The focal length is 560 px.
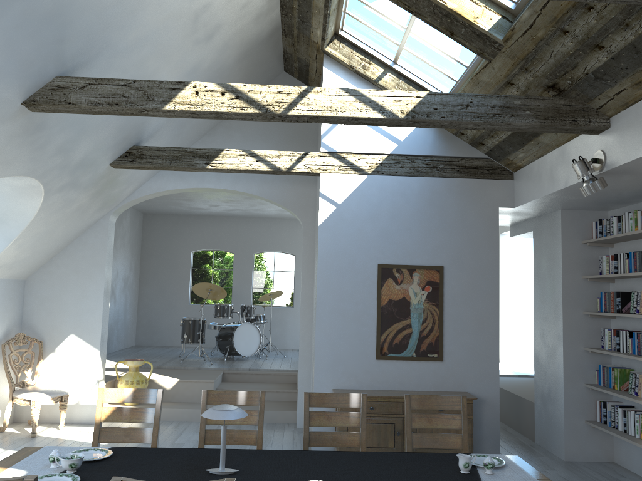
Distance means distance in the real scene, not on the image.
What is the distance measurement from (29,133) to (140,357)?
20.7ft

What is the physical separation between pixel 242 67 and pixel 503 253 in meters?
6.86

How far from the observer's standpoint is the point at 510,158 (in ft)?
19.9

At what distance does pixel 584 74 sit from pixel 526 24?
59cm

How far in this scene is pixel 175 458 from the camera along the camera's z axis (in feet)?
10.7

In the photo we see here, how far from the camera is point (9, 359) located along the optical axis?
670cm

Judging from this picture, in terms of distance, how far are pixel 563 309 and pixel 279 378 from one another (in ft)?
14.8

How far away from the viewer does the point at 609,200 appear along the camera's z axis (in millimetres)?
5657

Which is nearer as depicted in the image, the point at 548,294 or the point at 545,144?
the point at 545,144

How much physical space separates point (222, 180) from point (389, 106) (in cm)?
367

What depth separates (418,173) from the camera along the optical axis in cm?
631

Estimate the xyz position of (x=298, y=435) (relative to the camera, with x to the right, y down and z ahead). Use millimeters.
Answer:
(-273, 2396, 6820)

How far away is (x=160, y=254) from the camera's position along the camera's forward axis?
1247cm

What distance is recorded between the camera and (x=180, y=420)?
7.41 metres

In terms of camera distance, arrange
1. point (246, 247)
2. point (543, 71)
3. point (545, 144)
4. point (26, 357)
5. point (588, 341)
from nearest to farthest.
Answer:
1. point (543, 71)
2. point (545, 144)
3. point (588, 341)
4. point (26, 357)
5. point (246, 247)

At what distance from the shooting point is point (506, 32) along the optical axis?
4.29 metres

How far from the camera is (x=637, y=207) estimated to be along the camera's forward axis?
19.0 feet

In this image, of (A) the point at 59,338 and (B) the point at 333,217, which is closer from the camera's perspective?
(B) the point at 333,217

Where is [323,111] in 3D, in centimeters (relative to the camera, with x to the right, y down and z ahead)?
(2, -100, 431)

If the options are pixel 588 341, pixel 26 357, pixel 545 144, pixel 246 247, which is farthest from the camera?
pixel 246 247

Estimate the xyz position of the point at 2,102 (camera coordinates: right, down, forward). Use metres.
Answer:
(-2.32, -1.01, 4.06)

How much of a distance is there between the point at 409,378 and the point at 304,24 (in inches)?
158
